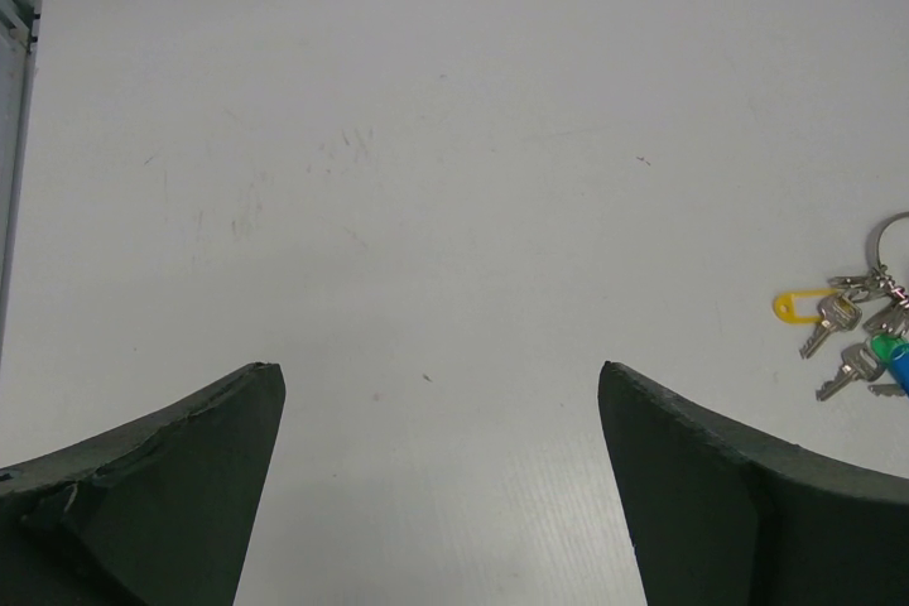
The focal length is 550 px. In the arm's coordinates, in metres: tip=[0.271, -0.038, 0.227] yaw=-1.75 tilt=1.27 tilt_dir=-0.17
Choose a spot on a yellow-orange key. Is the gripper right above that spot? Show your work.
Yellow-orange key: at (787, 299)
Spot straight below the gripper: (452, 467)
Offset right in the picture ≈ 0.232 m
Offset up in the picture ≈ 0.110 m
Picture right, in the arm's axes = (cos(yaw), sin(yaw)) = (cos(-1.75), sin(-1.75)) = (-0.178, -0.984)
Picture up, in the arm's axes = (-sin(yaw), cos(yaw)) = (0.984, -0.178)
Move = offset right · picture right + offset up · picture up = 0.232 · (-0.178, -0.984) + 0.110 · (0.984, -0.178) = (0.067, -0.248) m
Target = tip + move = (0.271, -0.038) + (0.067, -0.248) = (0.338, -0.286) m
Distance to move = √(0.067² + (-0.248)²) = 0.257 m
Lined up (within 0.02 m)? 0.257 ≥ 0.02, so no
